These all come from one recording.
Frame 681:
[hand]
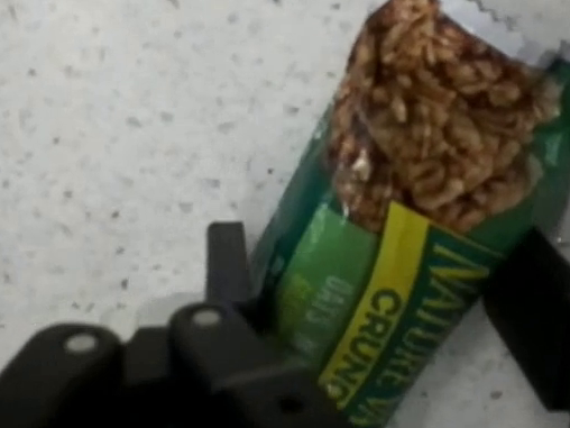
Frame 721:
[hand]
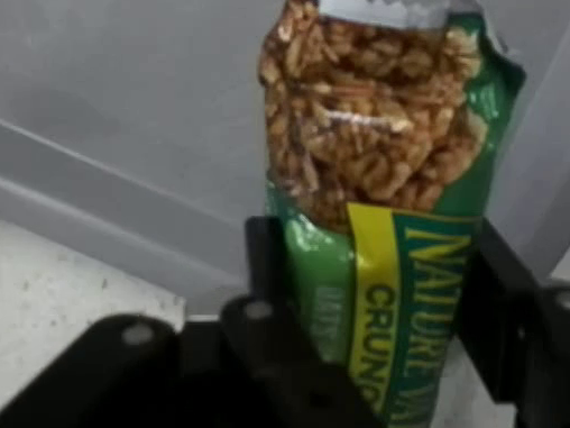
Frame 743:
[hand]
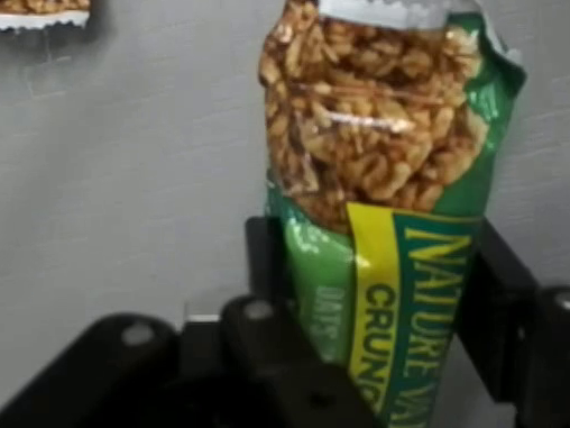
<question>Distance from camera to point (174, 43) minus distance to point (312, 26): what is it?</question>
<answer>2.7 inches</answer>
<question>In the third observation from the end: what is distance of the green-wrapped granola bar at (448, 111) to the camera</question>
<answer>5.6 inches</answer>
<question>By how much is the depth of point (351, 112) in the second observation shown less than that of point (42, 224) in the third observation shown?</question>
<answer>3.4 inches</answer>
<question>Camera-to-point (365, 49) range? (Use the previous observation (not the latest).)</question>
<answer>5.5 inches</answer>
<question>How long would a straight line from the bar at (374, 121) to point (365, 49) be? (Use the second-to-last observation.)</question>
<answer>0.5 inches</answer>
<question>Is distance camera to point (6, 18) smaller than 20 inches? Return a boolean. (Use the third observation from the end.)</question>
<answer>True</answer>
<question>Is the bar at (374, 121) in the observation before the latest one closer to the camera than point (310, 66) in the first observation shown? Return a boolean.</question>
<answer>True</answer>
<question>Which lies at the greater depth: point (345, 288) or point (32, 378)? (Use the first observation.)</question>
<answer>Point (345, 288)</answer>
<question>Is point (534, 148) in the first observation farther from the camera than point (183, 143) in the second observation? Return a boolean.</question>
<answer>False</answer>
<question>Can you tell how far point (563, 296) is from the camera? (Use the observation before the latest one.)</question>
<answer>5.2 inches</answer>
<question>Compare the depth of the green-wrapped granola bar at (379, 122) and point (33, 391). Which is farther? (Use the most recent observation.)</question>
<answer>The green-wrapped granola bar at (379, 122)</answer>
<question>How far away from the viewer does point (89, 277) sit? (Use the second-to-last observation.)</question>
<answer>9.4 inches</answer>
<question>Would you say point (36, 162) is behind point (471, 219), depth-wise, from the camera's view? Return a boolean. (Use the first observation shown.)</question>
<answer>True</answer>
